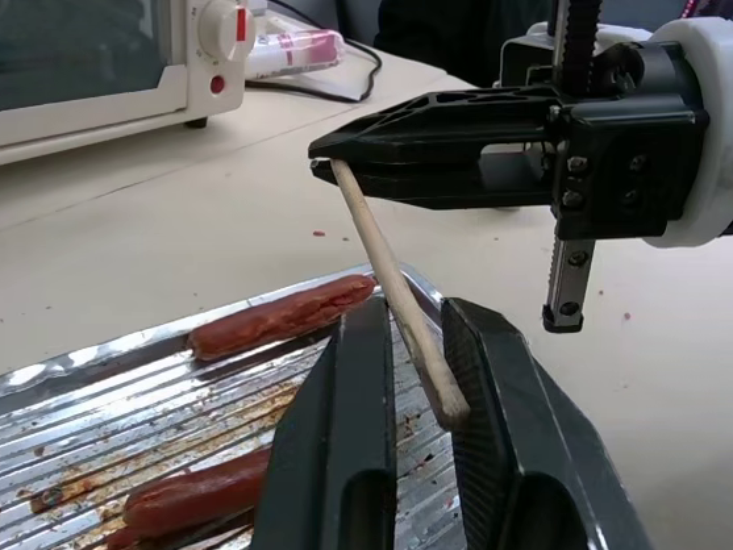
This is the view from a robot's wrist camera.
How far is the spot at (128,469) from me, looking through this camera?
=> 179 mm, roughly.
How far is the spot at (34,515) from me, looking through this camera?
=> 161 mm, roughly.
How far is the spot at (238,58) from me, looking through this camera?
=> 356 mm, roughly.
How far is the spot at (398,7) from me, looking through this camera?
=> 871 mm, roughly.
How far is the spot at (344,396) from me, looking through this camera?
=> 67 mm, roughly.
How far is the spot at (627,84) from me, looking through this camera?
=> 138 mm, roughly.
